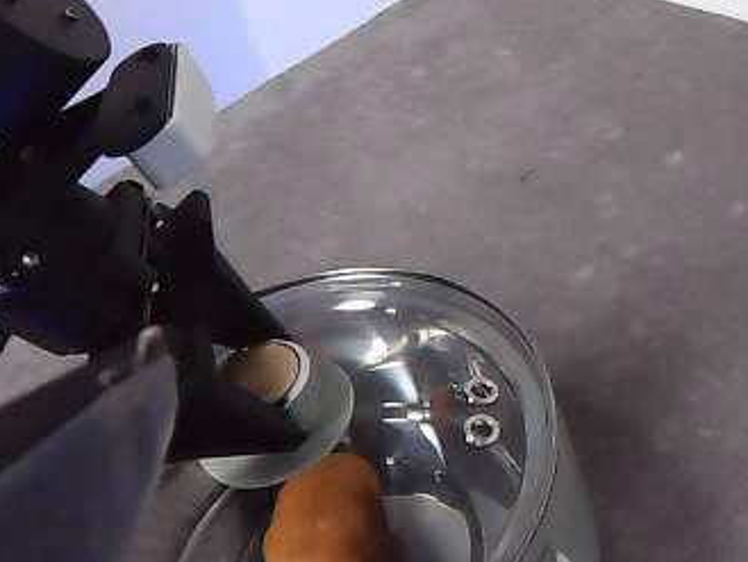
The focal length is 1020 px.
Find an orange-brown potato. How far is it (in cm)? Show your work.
Pixel: (328, 544)
Edge pixels: (264, 552), (389, 552)
Apparent size = 389 − 264 = 125 px
Physical size ≈ 5.7 cm
Distance = focal length × physical size / apparent size = 1020 × 5.7 / 125 = 46.5 cm
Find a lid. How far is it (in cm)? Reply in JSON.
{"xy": [449, 381], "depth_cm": 53.4}
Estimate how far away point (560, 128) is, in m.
0.87
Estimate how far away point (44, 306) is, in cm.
37.0
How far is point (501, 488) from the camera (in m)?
0.53
